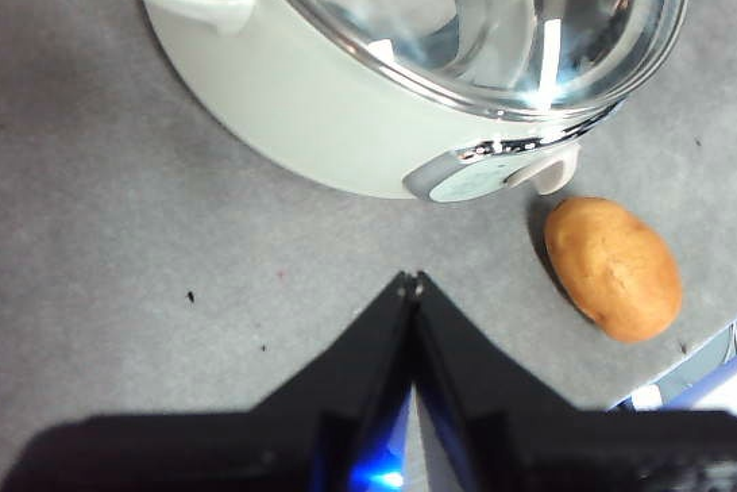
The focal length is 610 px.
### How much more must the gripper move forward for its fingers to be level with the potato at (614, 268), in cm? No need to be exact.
20 cm

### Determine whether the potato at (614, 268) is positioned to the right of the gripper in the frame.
yep

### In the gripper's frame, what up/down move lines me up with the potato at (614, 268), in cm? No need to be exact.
down: 11 cm

